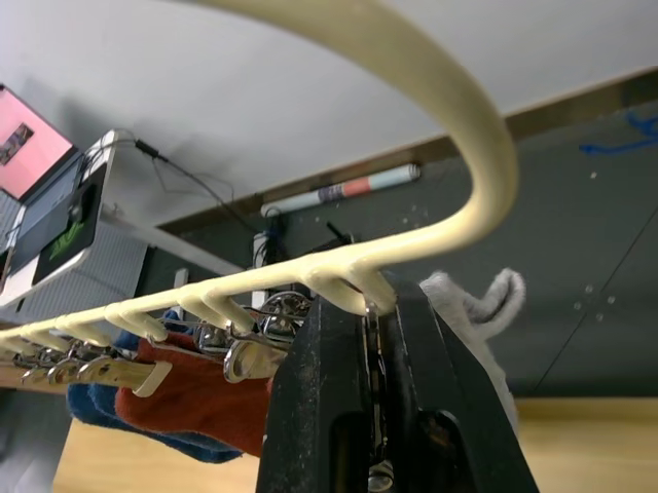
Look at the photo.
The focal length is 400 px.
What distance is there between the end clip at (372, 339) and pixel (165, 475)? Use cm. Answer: 45.9
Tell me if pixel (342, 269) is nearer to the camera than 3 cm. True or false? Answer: False
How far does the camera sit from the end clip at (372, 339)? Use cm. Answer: 7.3
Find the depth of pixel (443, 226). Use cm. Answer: 6.6
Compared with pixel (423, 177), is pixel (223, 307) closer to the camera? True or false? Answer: True
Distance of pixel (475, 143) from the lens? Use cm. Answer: 6.1
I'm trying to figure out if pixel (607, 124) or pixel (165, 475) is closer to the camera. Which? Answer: pixel (165, 475)
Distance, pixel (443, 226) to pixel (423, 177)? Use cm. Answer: 117.3
